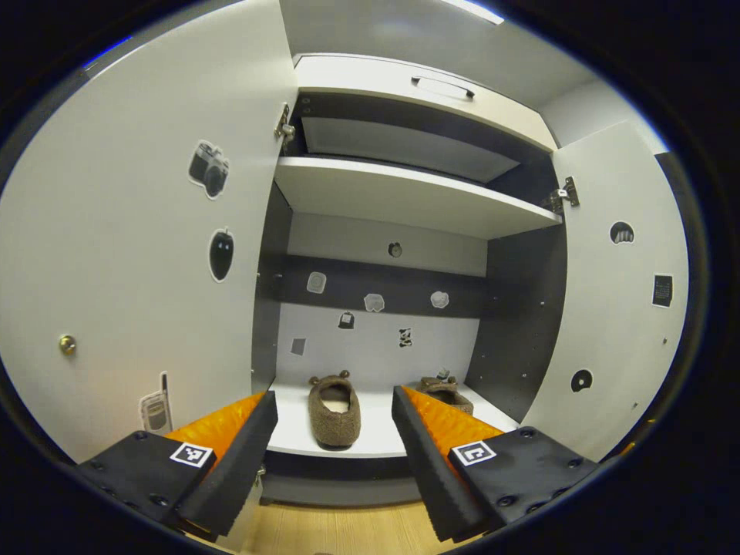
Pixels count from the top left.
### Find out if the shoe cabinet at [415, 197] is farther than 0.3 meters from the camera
yes

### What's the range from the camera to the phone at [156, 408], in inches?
3.0 inches

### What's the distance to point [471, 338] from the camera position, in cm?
61.0 centimeters

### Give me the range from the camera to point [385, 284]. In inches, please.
22.7 inches

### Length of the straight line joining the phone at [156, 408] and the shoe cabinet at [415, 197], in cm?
44.9 centimeters

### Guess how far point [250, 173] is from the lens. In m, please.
0.195 meters

